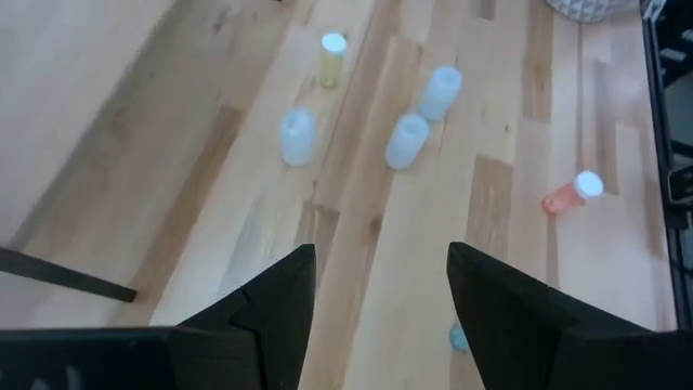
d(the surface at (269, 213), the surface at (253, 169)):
52 mm
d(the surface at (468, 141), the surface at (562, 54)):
227 mm
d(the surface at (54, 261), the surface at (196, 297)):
129 mm
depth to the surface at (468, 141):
415 mm
